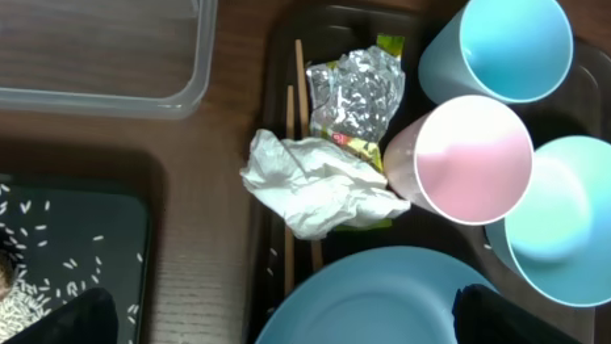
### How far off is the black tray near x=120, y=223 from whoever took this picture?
Estimated at 299 millimeters.

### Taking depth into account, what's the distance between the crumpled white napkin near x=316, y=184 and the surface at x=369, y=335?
Roughly 125 millimeters.

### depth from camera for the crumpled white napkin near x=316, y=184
The camera is 291 millimeters from the crumpled white napkin near x=316, y=184.

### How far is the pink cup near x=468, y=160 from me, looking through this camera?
That's 300 millimeters.

